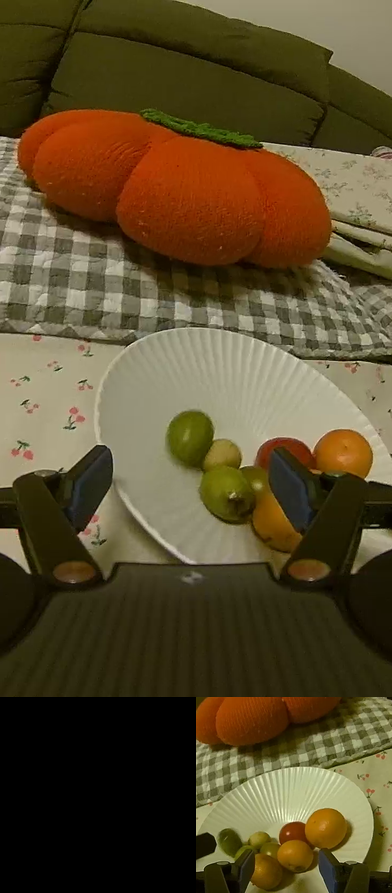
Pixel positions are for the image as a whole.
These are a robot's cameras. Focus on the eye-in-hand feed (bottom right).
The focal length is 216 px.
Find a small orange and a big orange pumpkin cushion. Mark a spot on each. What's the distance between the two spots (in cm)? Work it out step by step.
Small orange: pixel (294, 855), depth ~ 19.9 cm
Big orange pumpkin cushion: pixel (269, 699), depth ~ 31.3 cm
Difference in the image plane ~ 21.4 cm
Depth difference = 31.3 - 19.9 = 11.4 cm
Distance = sqrt(difference in the image plane**2 + depth difference**2) = sqrt(21.4**2 + 11.4**2) = 24.2 cm
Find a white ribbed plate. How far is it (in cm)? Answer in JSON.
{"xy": [286, 789], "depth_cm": 29.9}
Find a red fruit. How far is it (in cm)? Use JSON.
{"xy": [293, 832], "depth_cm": 22.5}
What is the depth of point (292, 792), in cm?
29.4
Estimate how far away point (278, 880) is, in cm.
19.0
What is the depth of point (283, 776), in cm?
30.7
